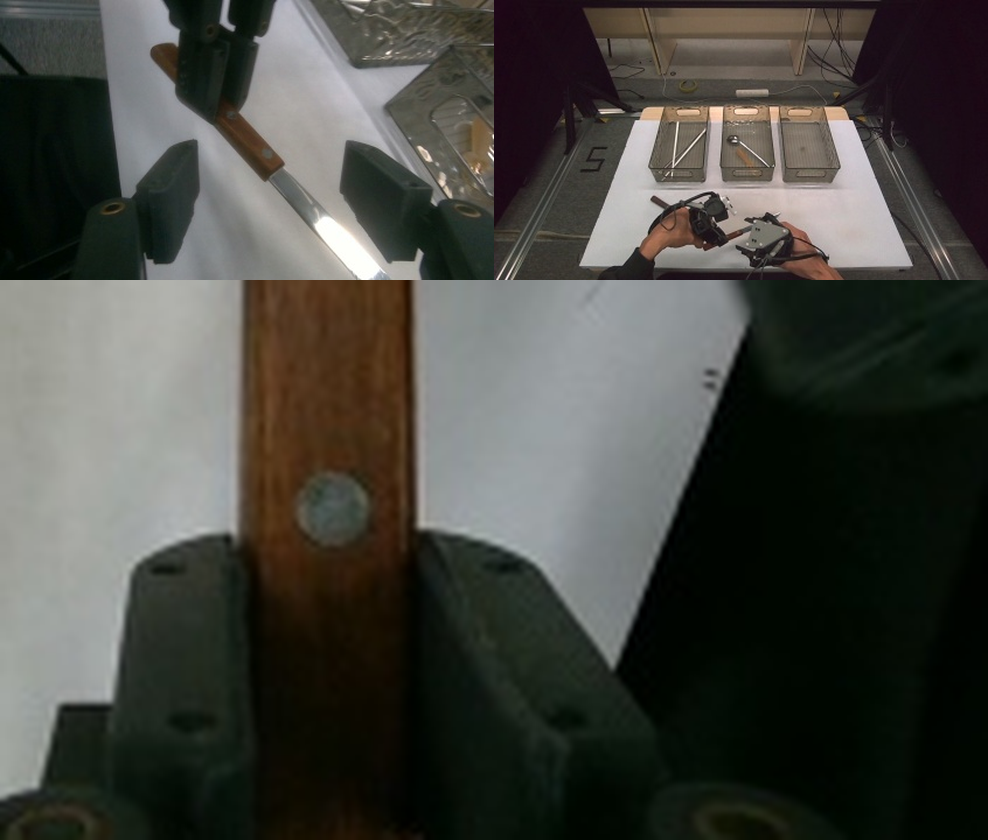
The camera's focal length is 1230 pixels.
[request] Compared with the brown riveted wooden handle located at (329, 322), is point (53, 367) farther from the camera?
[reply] Yes
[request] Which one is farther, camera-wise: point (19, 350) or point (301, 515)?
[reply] Point (19, 350)
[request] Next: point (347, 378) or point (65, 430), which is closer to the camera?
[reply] Point (347, 378)
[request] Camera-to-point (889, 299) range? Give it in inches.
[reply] About 3.8 inches
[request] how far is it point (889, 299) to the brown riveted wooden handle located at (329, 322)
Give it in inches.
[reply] About 1.6 inches
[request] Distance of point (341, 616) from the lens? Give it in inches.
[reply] About 3.5 inches
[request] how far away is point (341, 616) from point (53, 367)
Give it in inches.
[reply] About 2.8 inches
